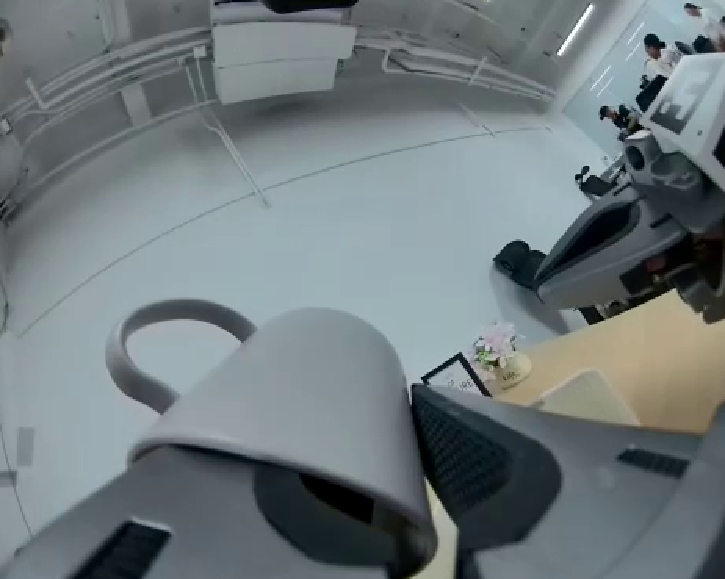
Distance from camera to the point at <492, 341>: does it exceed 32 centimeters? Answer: yes
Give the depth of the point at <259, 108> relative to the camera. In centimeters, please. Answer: 147 centimeters
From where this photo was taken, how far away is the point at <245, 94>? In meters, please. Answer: 1.18 meters
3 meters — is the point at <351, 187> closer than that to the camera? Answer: yes
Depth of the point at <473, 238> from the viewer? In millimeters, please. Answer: 1328 millimeters
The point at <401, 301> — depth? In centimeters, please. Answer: 108 centimeters
